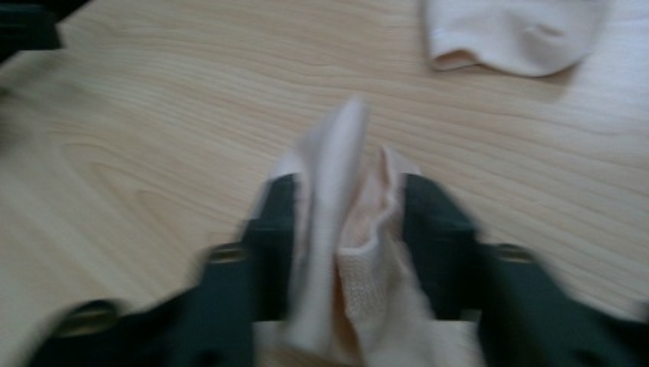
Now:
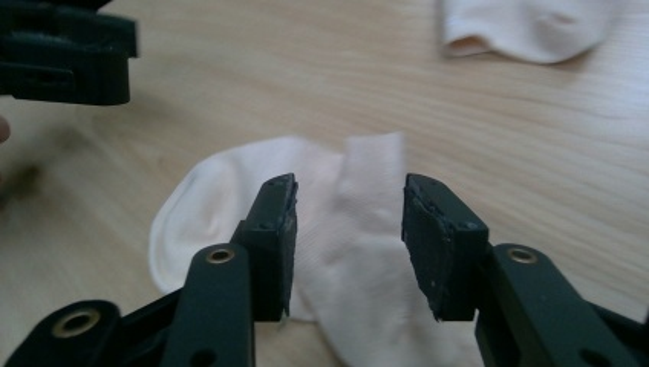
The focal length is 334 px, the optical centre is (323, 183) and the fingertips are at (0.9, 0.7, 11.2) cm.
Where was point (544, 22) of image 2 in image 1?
[530, 34]
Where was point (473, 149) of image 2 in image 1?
[468, 171]
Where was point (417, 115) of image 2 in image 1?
[407, 135]
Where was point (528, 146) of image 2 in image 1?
[523, 166]
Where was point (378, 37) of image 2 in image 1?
[362, 49]
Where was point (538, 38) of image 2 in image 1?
[525, 51]
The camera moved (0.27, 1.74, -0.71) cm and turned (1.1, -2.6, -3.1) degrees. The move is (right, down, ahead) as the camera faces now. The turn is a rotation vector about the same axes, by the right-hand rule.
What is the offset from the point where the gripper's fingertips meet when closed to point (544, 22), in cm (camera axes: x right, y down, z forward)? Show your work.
Same point in image 1: (530, 34)
Lens distortion: small
Without the rotation = (530, 34) rotated by (-1.1, 2.6, 3.1) degrees = (558, 49)
Shift in y = 49 - 22 = 27 px
Pixels from centre = 49 - 183 = -134 px
Depth = (focal length * move down - pixels from centre * move ahead) / shift = (334 * 1.74 - (-134) * (-0.71)) / 27 = (581.16 - 95.14) / 27 = 486.02 / 27 = 18.0 cm
Right of the camera ~ 12.0 cm
Down from the camera ~ -8.8 cm
From the fingertips = (right, down, depth) - fingertips = (12.0, -8.8, 18.0) - (0.9, 0.7, 11.2) = (11.1, -9.5, 6.8) cm
If I closed now, would that point be between the fingertips? no
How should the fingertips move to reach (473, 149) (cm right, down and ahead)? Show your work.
Same point in image 1: (468, 171)
Lens distortion: small
Without the rotation = (468, 171) rotated by (-1.1, 2.6, 3.1) degrees = (487, 186)
Shift in y = 186 - 149 = 37 px
Pixels from centre = 186 - 183 = 3 px
Depth = (focal length * move down - pixels from centre * move ahead) / shift = (334 * 1.74 - 3 * (-0.71)) / 37 = (581.16 - (-2.13)) / 37 = 583.29 / 37 = 15.8 cm
Right of the camera = (x - centre x) * depth / focal length = (473 - 323) * 15.8 / 334 = 7.1 cm
Down from the camera = (y - centre y) * depth / focal length = (149 - 183) * 15.8 / 334 = -1.6 cm
From the fingertips = (right, down, depth) - fingertips = (7.1, -1.6, 15.8) - (0.9, 0.7, 11.2) = (6.2, -2.3, 4.6) cm
If I closed now, would that point be between the fingertips? no
